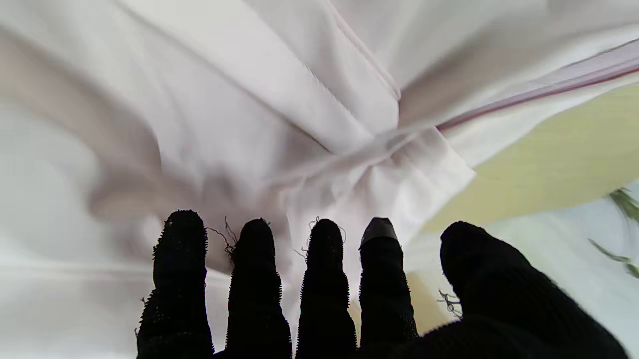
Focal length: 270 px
Looking at this photo, what's the depth of pixel [583, 300] in inches? Return JSON.
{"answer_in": 18.9}
Would you say pixel [451, 206] or pixel [609, 310] is farther from the camera? Return JSON.
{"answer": "pixel [609, 310]"}
How big is the depth gap between pixel [600, 167] and pixel [190, 334] in inches? Return JSON.
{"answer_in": 15.1}
Guess how far pixel [546, 187] is from the lens. [inches] Return JSON.
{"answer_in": 18.2}
How far into the scene is pixel [590, 166], counting from the camera in inches? Return JSON.
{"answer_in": 17.3}
Distance between pixel [546, 187] and pixel [609, 310] please
[inches] Return JSON.
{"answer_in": 10.4}
